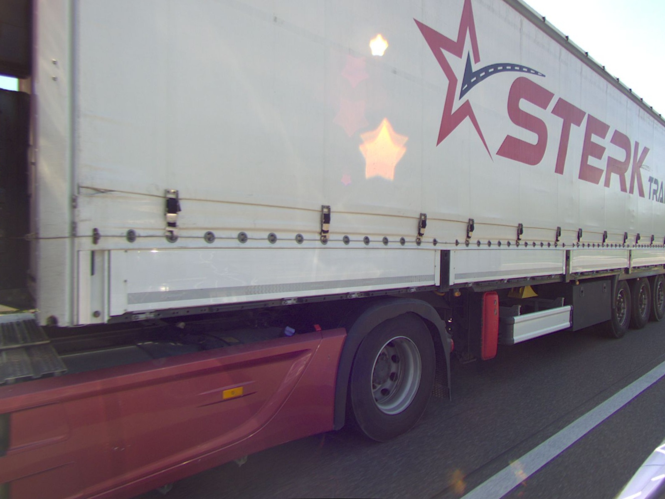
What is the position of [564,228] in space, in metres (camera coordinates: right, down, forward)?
(2.91, -0.25, 5.12)

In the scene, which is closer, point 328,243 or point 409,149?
point 328,243

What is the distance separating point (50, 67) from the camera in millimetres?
1766

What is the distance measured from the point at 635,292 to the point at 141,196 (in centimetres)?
815

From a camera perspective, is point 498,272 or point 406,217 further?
point 498,272

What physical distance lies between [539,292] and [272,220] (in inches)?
178

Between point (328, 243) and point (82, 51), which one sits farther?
point (328, 243)

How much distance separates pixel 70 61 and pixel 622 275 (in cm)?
769

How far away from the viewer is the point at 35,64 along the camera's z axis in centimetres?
173

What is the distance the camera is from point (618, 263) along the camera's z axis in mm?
6465

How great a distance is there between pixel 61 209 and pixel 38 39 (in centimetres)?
69

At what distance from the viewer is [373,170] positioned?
297 cm

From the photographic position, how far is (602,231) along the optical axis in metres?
5.97

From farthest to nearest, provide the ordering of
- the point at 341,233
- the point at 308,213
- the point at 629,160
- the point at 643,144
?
the point at 643,144
the point at 629,160
the point at 341,233
the point at 308,213

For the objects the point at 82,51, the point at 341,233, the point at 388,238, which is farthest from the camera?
the point at 388,238

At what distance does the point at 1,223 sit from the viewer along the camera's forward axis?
1.72 meters

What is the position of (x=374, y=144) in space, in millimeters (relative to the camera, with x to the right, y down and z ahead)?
(300, -728, 2952)

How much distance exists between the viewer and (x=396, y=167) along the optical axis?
10.3ft

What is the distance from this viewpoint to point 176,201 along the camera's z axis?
2124 millimetres

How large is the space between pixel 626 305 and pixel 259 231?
7187mm

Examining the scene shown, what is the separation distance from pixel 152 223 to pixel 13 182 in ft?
1.86

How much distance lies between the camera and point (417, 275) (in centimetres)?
320

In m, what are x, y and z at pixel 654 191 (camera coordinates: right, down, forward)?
(5.98, -1.04, 7.58)
